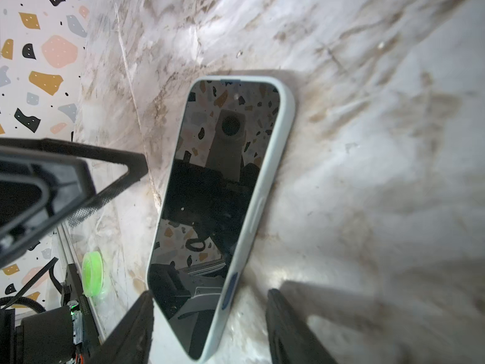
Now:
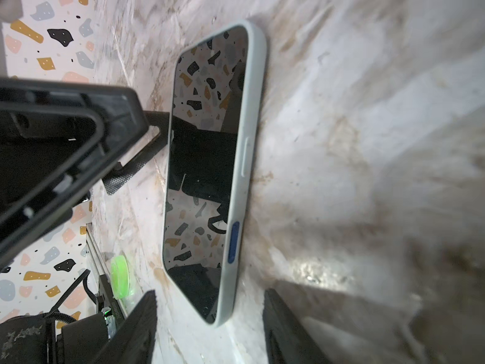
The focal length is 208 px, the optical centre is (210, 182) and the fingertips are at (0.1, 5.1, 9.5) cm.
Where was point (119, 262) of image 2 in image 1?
[94, 258]
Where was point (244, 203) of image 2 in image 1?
[245, 255]
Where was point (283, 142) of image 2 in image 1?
[296, 211]
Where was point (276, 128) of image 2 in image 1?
[290, 194]
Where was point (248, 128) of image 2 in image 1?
[264, 189]
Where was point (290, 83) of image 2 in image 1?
[312, 157]
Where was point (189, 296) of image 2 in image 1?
[172, 325]
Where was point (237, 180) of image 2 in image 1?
[244, 235]
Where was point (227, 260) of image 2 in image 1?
[220, 308]
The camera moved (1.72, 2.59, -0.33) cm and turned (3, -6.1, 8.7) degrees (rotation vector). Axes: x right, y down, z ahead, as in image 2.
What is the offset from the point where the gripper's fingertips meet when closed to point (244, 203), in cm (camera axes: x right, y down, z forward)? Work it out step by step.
Match in image 1: (245, 255)
Lens distortion: small
Without the rotation = (245, 255) rotated by (-3, 6.1, -8.7) degrees = (281, 261)
Disparity in y = 261 − 203 = 58 px
Pixels from centre = 261 − 182 = 79 px
Depth = (focal length × move down − pixels from centre × move ahead) ÷ disparity = (208 × 2.59 − 79 × (-0.33)) ÷ 58 = (538.72 − (-26.07)) ÷ 58 = 564.79 ÷ 58 = 9.7 cm
Right of the camera = (x − centre x) × depth ÷ focal length = (244 − 210) × 9.7 ÷ 208 = 1.6 cm
Down from the camera = (y − centre y) × depth ÷ focal length = (203 − 182) × 9.7 ÷ 208 = 1.0 cm
From the fingertips = (right, down, depth) − fingertips = (1.6, 1.0, 9.7) − (0.1, 5.1, 9.5) = (1.5, -4.1, 0.2) cm
Between the fingers? no
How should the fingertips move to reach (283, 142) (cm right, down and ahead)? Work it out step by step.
Match in image 1: (296, 211)
Lens distortion: small
Without the rotation = (296, 211) rotated by (-3, 6.1, -8.7) degrees = (328, 208)
Disparity in y = 208 − 142 = 66 px
Pixels from centre = 208 − 182 = 26 px
Depth = (focal length × move down − pixels from centre × move ahead) ÷ disparity = (208 × 2.59 − 26 × (-0.33)) ÷ 66 = (538.72 − (-8.58)) ÷ 66 = 547.3 ÷ 66 = 8.3 cm
Right of the camera = (x − centre x) × depth ÷ focal length = (283 − 210) × 8.3 ÷ 208 = 2.9 cm
Down from the camera = (y − centre y) × depth ÷ focal length = (142 − 182) × 8.3 ÷ 208 = -1.6 cm
From the fingertips = (right, down, depth) − fingertips = (2.9, -1.6, 8.3) − (0.1, 5.1, 9.5) = (2.8, -6.7, -1.2) cm
Between the fingers? no
